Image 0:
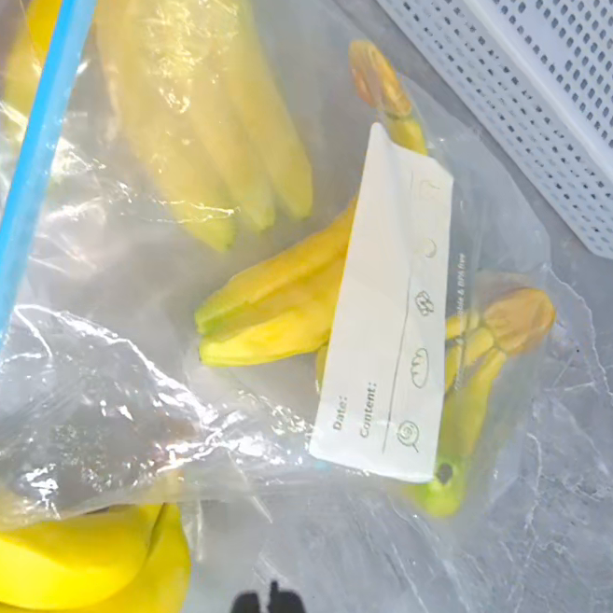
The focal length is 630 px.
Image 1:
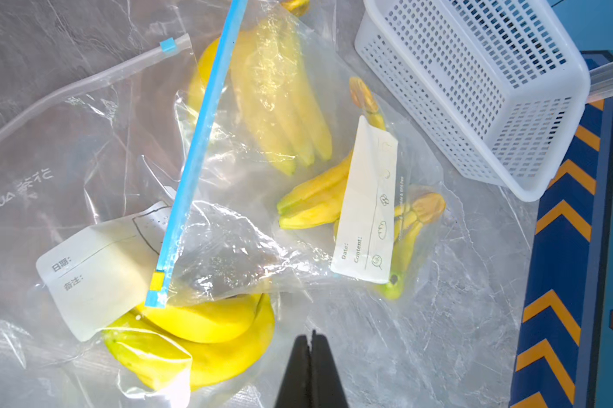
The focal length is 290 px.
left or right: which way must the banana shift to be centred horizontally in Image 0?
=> right
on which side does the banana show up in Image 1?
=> left
